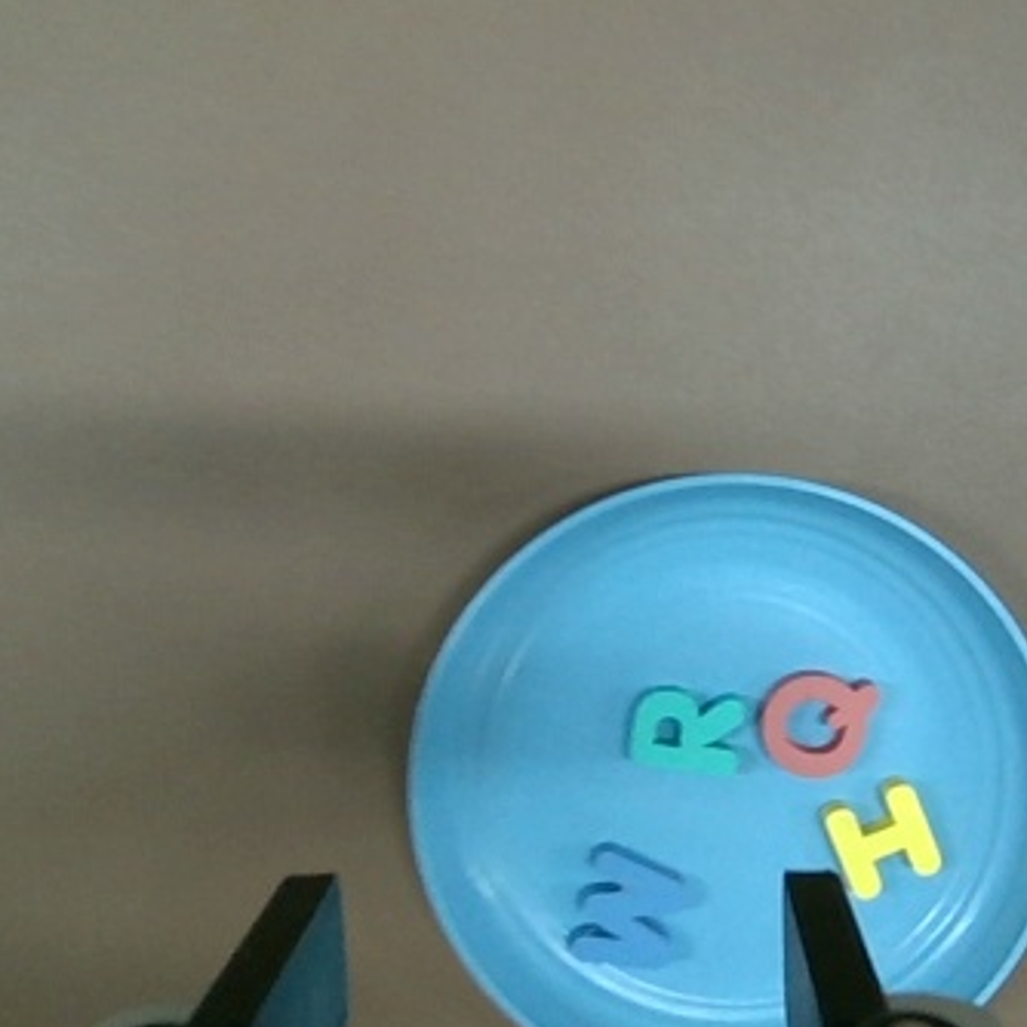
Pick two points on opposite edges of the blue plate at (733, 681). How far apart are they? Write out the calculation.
Physical size: about 19.6 cm
Edge pixels: (446, 930), (1018, 631)
Size in pixels = sqrt((1018 - 446)^2 + (930 - 631)^2) = 645 px
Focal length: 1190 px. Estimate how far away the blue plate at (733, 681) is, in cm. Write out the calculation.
Depth = focal length * physical size / size in pixels = 1190 * 19.6 / 645 = 36.2 cm
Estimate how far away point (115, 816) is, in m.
0.393
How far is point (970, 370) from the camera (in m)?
0.365
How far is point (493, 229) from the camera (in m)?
0.368
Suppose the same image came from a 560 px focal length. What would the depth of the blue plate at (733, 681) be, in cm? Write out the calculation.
Depth = focal length * physical size / size in pixels = 560 * 19.6 / 645 = 17.0 cm
